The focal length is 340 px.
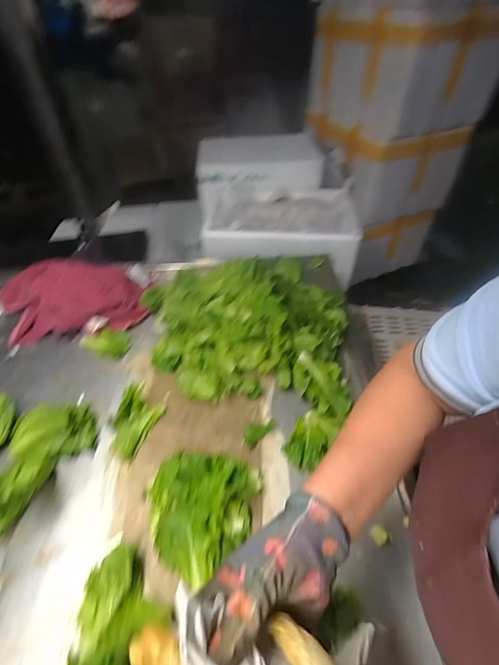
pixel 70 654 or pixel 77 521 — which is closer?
pixel 70 654

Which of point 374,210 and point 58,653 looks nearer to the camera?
point 58,653

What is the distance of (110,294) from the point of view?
62.8cm

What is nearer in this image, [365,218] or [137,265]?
[137,265]

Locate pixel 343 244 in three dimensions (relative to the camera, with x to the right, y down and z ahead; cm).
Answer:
(25.6, -23.8, 92.7)

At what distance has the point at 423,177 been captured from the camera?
137.1 cm

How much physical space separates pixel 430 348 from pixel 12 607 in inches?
20.18

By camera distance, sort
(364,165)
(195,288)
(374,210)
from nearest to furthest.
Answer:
1. (195,288)
2. (364,165)
3. (374,210)

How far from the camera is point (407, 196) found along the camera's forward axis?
1442mm

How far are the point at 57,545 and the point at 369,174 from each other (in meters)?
1.392

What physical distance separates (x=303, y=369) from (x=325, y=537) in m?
0.299

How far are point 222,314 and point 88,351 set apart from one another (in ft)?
0.815

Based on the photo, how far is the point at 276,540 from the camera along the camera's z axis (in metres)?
0.242

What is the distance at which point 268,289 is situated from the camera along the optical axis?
614mm

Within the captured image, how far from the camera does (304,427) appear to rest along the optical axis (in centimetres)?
50.0

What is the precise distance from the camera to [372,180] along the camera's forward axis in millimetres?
1310

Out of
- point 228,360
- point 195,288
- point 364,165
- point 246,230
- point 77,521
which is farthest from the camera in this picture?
point 364,165

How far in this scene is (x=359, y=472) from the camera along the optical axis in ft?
0.948

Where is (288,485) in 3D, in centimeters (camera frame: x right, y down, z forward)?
(5.1, 20.1, 44.6)

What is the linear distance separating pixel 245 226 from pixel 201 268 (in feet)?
0.893

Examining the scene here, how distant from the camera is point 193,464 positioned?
1.404 ft

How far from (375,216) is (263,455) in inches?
52.26

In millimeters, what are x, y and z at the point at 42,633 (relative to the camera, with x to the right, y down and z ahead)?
(-216, 315, 356)
